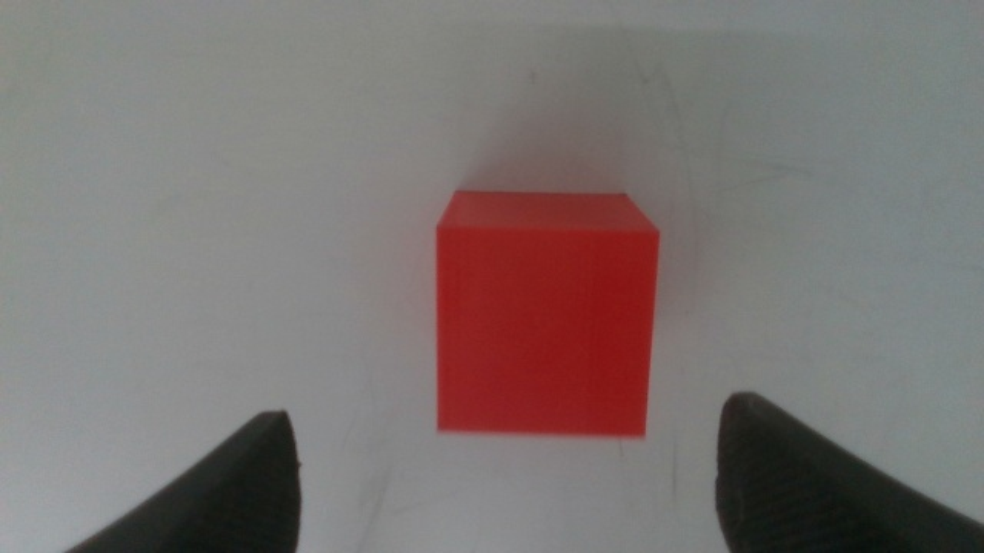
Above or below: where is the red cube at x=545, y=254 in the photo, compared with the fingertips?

Above.

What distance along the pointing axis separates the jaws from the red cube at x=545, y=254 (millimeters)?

43mm.

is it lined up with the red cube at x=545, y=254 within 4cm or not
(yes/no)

Yes.

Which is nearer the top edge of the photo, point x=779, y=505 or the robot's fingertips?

The robot's fingertips.

